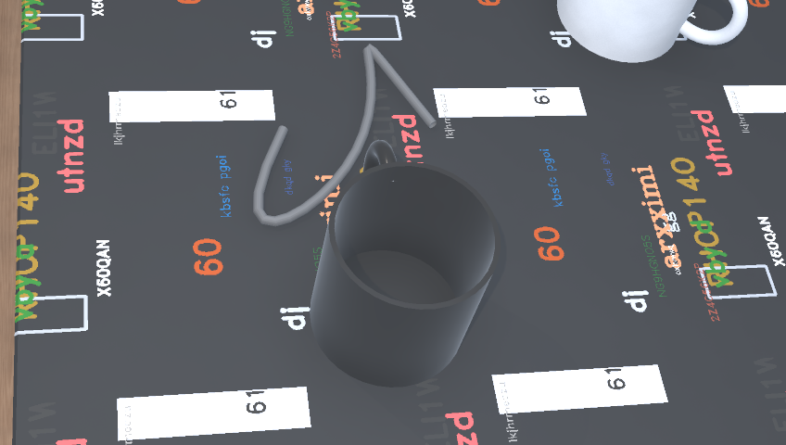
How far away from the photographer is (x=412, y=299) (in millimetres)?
716

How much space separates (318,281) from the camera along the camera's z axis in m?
0.668

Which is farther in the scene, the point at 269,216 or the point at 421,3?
the point at 421,3

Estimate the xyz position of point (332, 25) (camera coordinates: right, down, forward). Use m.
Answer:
(-0.041, -0.135, 0.828)

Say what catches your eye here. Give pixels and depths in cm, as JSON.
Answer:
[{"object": "mug", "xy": [404, 259], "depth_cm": 73.1}]

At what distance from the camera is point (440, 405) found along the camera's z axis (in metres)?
0.686

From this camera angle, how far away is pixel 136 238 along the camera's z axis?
713 millimetres

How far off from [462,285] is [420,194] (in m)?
0.063

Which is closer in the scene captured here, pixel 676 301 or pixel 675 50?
pixel 676 301

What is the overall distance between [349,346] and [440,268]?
90 millimetres

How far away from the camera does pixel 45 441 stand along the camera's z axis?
63.7 cm

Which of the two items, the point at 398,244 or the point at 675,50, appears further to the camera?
the point at 675,50

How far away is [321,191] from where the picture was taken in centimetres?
74.5

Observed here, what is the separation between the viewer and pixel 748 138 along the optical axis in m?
0.835

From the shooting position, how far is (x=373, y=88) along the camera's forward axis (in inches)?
31.34

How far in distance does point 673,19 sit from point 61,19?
16.10 inches

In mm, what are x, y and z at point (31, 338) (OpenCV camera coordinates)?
(-199, 64, 668)
